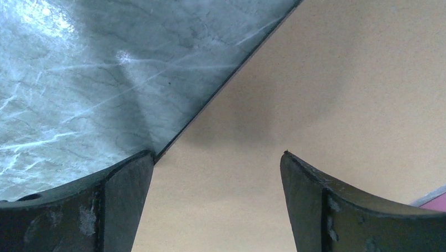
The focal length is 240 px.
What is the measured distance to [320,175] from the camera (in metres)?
0.101

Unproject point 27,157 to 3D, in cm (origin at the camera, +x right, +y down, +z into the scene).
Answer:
(-10.8, 1.8, 13.2)

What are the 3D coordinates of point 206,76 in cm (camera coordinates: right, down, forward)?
(-0.8, -2.5, 12.2)

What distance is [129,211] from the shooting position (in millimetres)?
114

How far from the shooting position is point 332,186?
9.0cm

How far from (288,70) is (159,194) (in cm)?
12.4

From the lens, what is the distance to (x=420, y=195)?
0.934 feet

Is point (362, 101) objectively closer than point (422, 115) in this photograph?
Yes

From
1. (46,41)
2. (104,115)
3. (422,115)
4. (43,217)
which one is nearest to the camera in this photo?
(43,217)

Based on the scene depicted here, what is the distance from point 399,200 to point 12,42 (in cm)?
36.7

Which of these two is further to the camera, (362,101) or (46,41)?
(362,101)

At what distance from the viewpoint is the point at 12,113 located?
0.114 meters

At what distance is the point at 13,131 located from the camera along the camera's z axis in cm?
12.1

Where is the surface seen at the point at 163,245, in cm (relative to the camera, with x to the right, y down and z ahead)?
(-5.7, 11.4, 23.0)

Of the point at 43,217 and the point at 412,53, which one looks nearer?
the point at 43,217

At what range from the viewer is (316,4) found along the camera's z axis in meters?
0.112

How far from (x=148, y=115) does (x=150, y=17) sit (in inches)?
1.99

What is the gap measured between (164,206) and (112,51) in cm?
12.7

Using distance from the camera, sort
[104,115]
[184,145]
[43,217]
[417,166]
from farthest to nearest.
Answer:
1. [417,166]
2. [184,145]
3. [104,115]
4. [43,217]

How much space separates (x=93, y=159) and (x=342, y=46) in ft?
0.509

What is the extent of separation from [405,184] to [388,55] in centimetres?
18.4

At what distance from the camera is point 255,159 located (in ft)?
0.569

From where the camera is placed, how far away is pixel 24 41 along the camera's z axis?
0.096m
